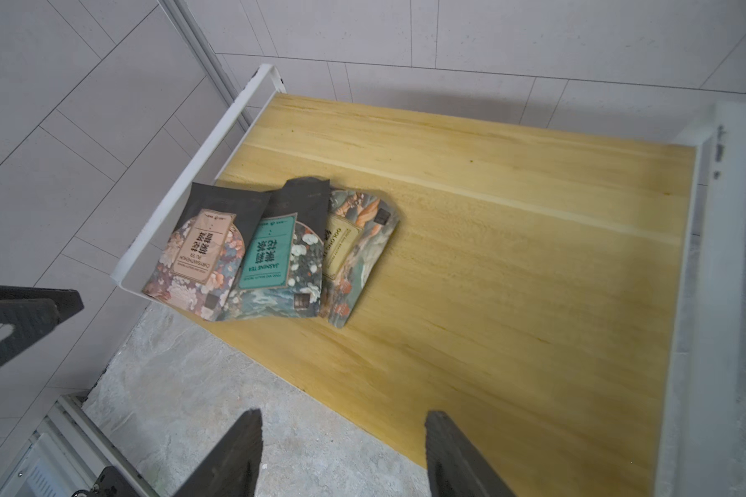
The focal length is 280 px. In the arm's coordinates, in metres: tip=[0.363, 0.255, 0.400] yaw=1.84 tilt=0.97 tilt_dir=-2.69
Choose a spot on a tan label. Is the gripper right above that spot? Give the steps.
Tan label: pixel (200, 250)
Going straight down, the gripper lands at: (368, 422)
Gap right in the image ≈ -0.113 m
Gap up in the image ≈ 0.098 m
Image right, in the arm's axes = (cos(yaw), sin(yaw)) = (cos(1.84), sin(1.84)) = (-0.266, 0.964)
Image up, in the arm's axes = (-sin(yaw), cos(yaw)) = (-0.964, -0.266)
Move = gap right * image right + gap up * image up = -0.113 * (-0.266, 0.964) + 0.098 * (-0.964, -0.266) = (-0.064, -0.135) m
Goal = tip + move = (0.363, 0.255) + (-0.064, -0.135) = (0.299, 0.120) m
Length of the move = sqrt((-0.064)^2 + (-0.135)^2) = 0.149 m
Lined up (within 0.02 m)? 0.149 >= 0.02, so no
